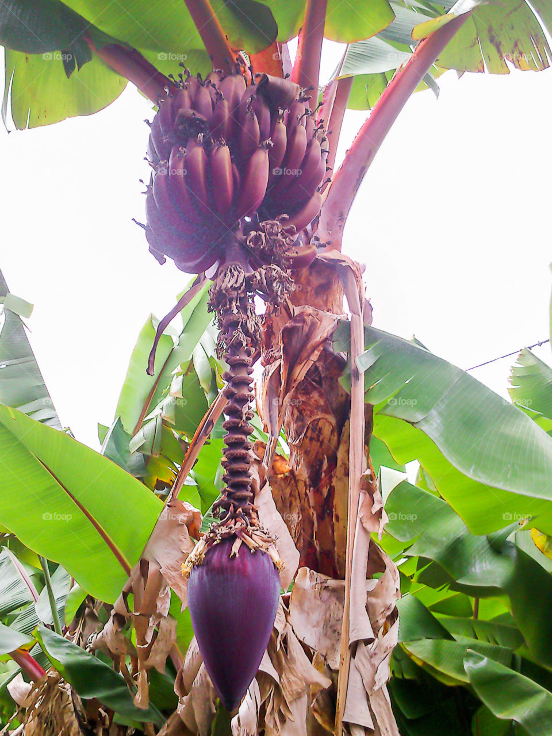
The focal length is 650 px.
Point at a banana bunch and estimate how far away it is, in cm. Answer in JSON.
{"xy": [230, 165], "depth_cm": 108.3}
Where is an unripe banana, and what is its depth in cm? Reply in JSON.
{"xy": [183, 186], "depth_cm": 106.5}
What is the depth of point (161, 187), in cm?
107.7
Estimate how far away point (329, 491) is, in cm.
124.5
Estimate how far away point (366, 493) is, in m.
1.107
